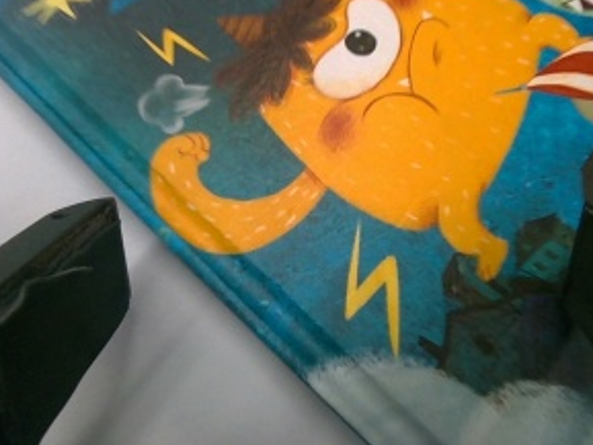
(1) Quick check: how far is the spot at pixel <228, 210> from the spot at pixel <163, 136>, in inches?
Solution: 0.9 in or so.
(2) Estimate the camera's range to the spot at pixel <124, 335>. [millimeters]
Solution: Estimated at 100 mm.
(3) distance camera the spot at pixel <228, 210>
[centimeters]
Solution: 9.3 cm, roughly.
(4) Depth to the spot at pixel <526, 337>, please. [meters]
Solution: I'd estimate 0.084 m.
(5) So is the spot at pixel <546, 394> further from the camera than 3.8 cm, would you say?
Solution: Yes
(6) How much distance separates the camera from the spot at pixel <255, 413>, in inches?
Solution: The camera is 3.7 in from the spot at pixel <255, 413>.
